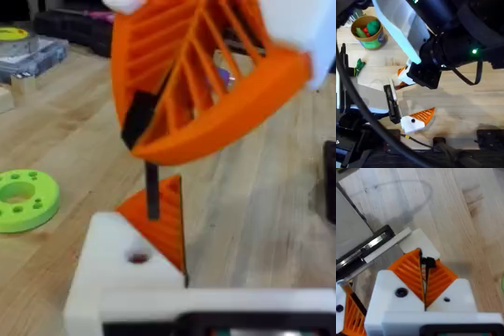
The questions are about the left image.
The white holder at (116, 275) — depth? Round it.
The depth of the white holder at (116, 275) is 10 centimetres.
Pick the nearer of the lime-green disc at (16, 198) and the tape roll at (6, 42).
Between the tape roll at (6, 42) and the lime-green disc at (16, 198), the nearer to the camera turns out to be the lime-green disc.
What's the z-distance of the spot at pixel (310, 37) from the camera? Round it.
The image puts the spot at pixel (310, 37) at a depth of 10 centimetres.
